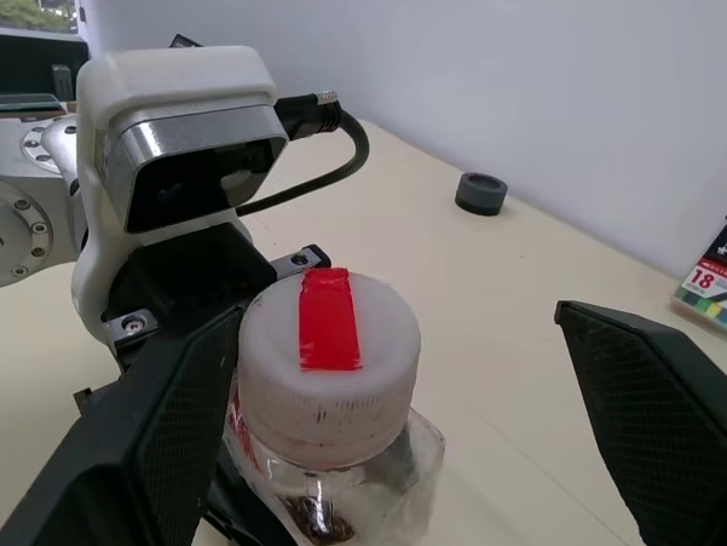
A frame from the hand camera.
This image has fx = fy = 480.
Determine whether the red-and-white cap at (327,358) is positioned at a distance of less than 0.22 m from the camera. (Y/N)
Y.

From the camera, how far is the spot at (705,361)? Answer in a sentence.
Along the camera's viewing axis, the spot at (705,361) is 0.073 m out.

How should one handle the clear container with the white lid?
It should be gripped gently, as its clear body appears thin and could deform under pressure.

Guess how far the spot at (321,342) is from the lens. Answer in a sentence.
The spot at (321,342) lies at roughly 0.102 m from the camera.

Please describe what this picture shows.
The picture shows a white and black robotic gripper beside a clear container with a white lid marked by a red strip, above a pale table with a small dark round object and a colourful package near the wall.

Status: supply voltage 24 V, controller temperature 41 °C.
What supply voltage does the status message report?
24 V

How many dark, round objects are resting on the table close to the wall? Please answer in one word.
One

